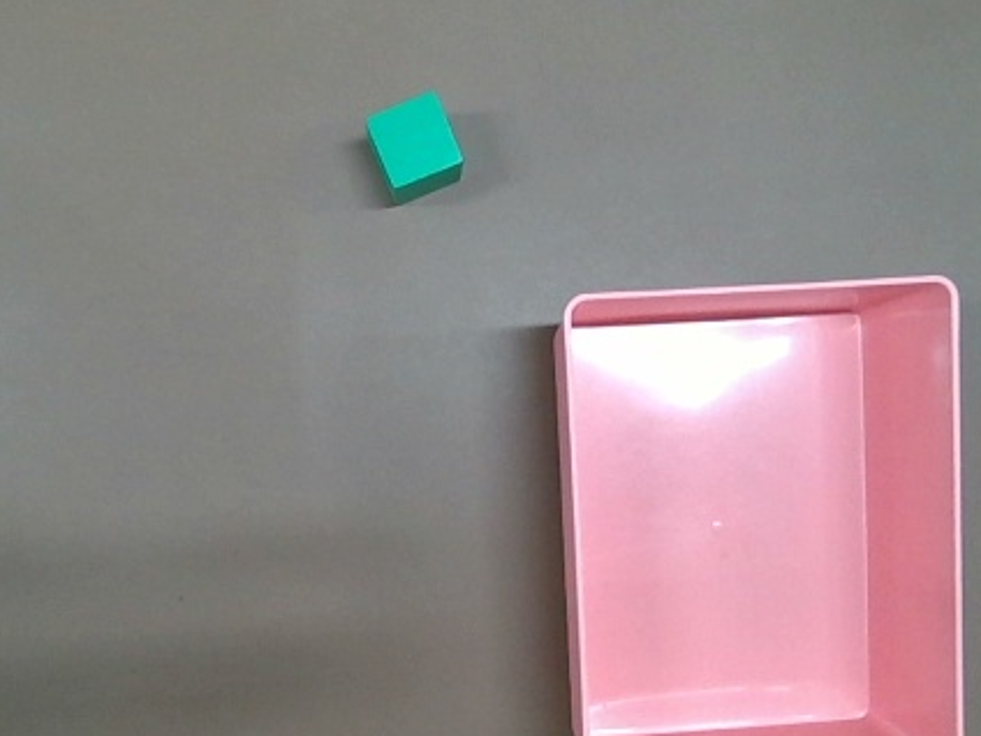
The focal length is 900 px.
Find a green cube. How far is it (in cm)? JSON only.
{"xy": [419, 156], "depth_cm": 57.3}
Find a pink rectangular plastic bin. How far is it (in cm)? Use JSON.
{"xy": [762, 436], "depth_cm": 63.8}
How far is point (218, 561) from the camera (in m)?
0.633
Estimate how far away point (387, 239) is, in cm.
62.0
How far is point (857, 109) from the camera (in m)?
0.620
